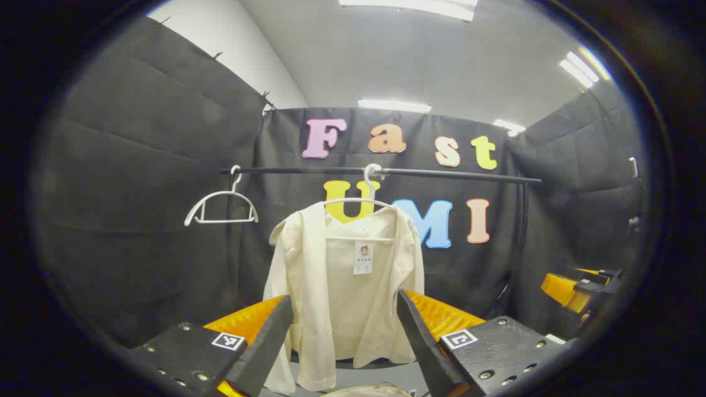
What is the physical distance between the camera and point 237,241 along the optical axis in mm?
1079

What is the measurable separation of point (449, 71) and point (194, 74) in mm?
2542

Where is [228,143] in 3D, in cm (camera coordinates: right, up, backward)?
(-77.3, 39.3, -104.7)

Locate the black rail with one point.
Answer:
(444, 174)

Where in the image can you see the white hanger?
[372,200]

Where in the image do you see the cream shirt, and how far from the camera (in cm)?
[343, 281], 47.2 cm

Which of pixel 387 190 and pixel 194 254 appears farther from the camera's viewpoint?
pixel 387 190

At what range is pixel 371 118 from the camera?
1.310 m

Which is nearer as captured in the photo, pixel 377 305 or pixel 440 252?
pixel 377 305

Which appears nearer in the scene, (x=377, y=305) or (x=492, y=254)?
(x=377, y=305)

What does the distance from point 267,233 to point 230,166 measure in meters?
0.528

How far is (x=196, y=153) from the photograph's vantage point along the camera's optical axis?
0.800 meters

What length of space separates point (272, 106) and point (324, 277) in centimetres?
168.7

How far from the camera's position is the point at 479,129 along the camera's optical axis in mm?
1046

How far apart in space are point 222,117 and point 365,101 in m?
2.259

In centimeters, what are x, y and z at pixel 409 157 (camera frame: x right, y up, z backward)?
(34.3, 28.0, -117.4)

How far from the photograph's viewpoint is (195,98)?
73.2cm

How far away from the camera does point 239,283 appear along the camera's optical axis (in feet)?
3.457

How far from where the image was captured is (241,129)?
45.92 inches

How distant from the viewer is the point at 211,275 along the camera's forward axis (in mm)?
842
